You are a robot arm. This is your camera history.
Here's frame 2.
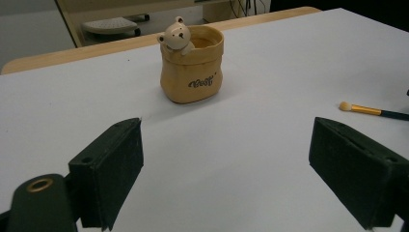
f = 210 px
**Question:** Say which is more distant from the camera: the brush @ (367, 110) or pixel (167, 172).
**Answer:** The brush @ (367, 110)

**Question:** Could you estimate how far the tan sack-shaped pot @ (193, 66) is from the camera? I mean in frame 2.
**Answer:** Approximately 0.246 m

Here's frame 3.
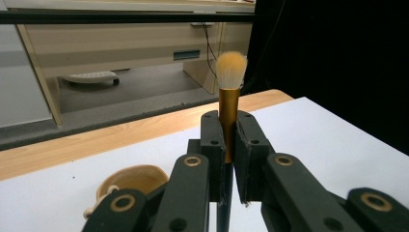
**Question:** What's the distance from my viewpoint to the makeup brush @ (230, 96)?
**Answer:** Approximately 0.096 m

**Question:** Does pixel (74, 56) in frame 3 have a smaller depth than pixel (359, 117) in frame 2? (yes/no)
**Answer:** No

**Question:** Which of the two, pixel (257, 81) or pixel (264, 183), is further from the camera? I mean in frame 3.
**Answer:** Pixel (257, 81)

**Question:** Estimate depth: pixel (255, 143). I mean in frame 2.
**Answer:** Approximately 0.238 m

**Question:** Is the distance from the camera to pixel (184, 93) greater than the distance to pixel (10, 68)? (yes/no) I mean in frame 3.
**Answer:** Yes

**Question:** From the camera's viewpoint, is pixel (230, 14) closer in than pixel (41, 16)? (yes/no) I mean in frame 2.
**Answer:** No

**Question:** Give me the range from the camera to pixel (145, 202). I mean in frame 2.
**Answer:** Approximately 0.189 m

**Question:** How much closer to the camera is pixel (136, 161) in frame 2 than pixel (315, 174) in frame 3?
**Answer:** 0.278 m

